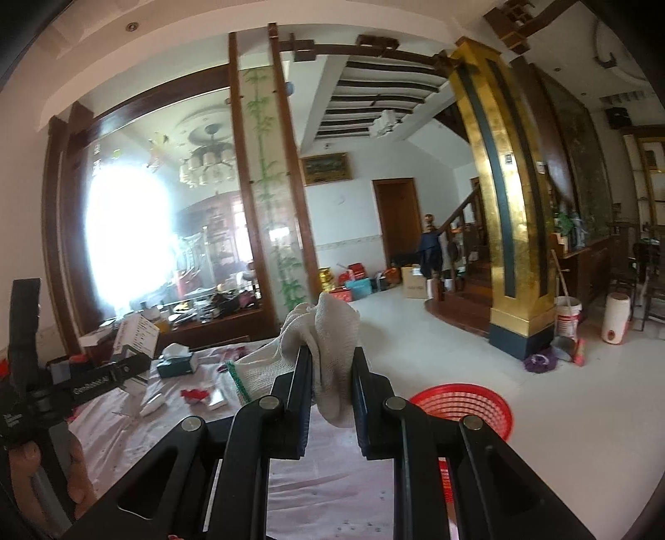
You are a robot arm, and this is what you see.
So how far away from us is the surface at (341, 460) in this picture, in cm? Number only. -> 34.0
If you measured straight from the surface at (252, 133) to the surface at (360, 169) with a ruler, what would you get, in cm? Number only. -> 385.0
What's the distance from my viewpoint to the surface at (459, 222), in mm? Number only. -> 2866
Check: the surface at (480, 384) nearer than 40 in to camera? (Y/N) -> N
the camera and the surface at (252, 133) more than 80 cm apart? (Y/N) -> Y
